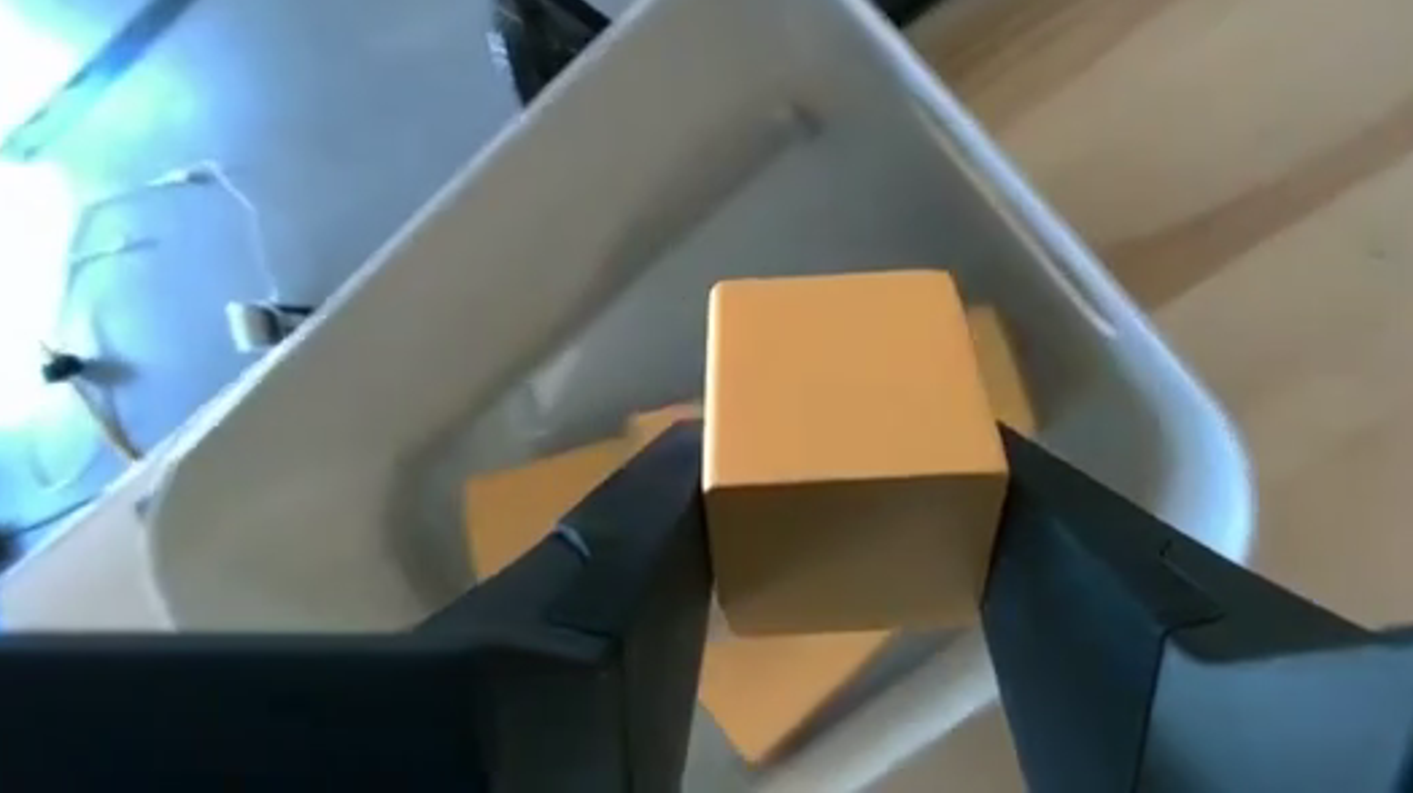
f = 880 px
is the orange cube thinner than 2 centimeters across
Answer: No.
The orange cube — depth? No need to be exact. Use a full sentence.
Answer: Along the camera's viewing axis, the orange cube is 9 centimeters out.
